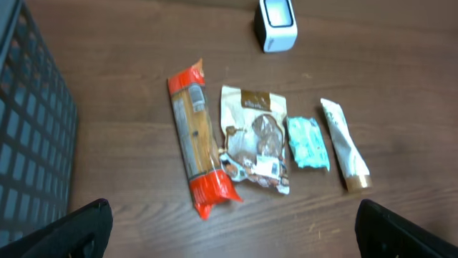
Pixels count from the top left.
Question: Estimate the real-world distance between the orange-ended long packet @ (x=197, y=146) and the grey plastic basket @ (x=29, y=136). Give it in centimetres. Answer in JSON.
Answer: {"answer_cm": 23.4}

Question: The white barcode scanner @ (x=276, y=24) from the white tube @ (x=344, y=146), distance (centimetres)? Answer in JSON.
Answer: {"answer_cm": 33.1}

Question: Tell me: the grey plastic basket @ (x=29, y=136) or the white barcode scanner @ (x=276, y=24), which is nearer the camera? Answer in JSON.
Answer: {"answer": "grey plastic basket"}

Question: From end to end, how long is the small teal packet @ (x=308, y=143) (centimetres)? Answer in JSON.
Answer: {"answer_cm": 11.8}

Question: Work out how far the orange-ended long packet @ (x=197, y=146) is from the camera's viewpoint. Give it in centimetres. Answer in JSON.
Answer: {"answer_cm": 42.0}

